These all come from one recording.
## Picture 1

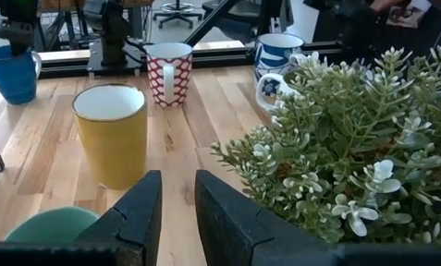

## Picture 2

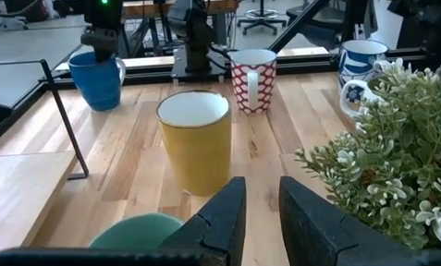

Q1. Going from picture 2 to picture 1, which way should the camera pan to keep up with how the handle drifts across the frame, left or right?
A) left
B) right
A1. A)

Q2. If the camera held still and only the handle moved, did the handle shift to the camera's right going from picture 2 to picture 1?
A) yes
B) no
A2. B)

